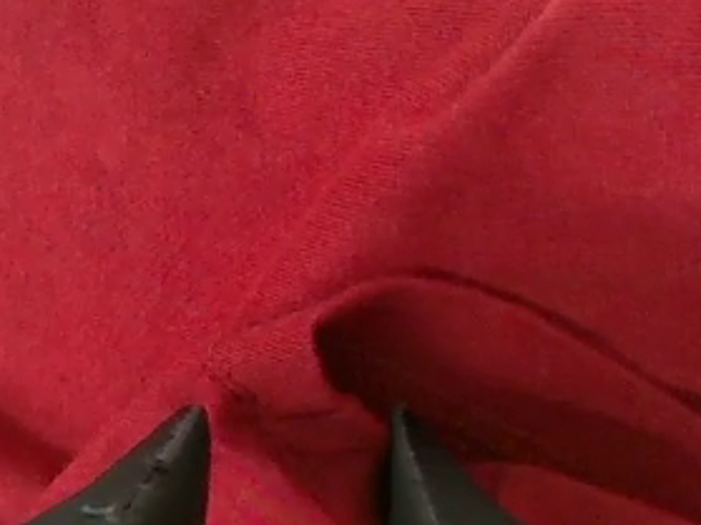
Could you check if the spot at (109, 119) is closer to the camera than 10 inches?
=> yep
Is the spot at (74, 18) at less than 20 inches from the camera?
=> yep
Find the depth of the spot at (611, 440). [inches]
=> 5.9 inches
Less than 8 inches between the lens and the spot at (383, 380)?
=> yep
